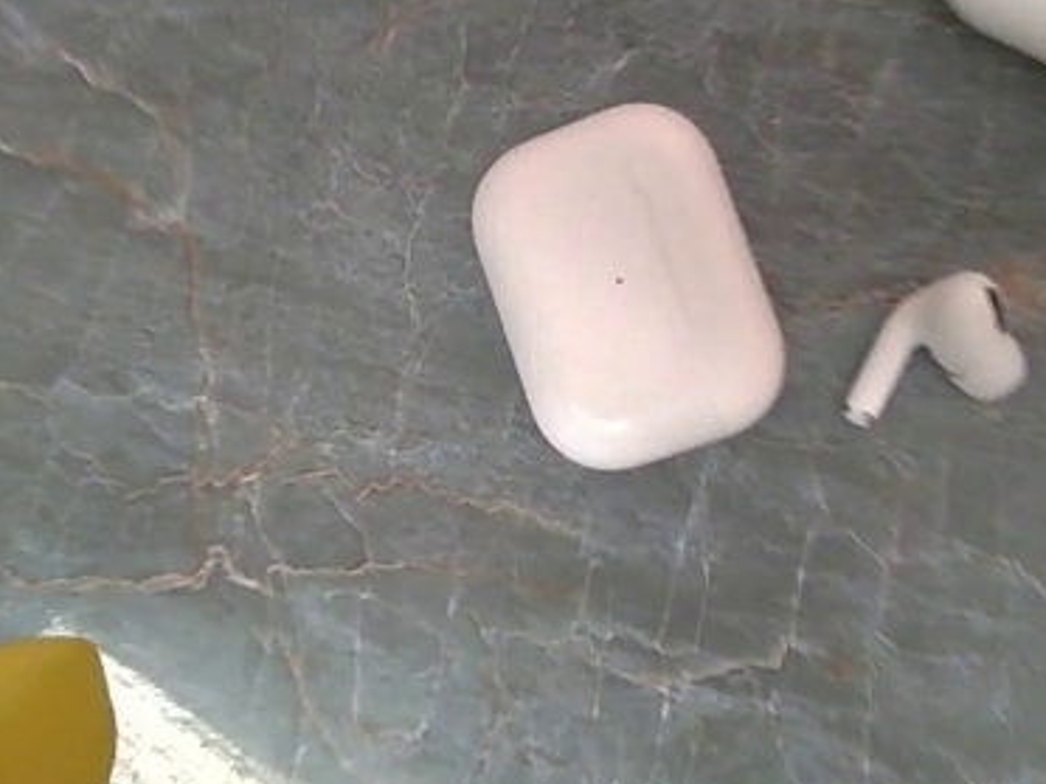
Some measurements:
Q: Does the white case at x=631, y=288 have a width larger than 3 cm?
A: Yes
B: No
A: A
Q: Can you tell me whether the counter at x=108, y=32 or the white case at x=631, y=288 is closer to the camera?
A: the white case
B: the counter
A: A
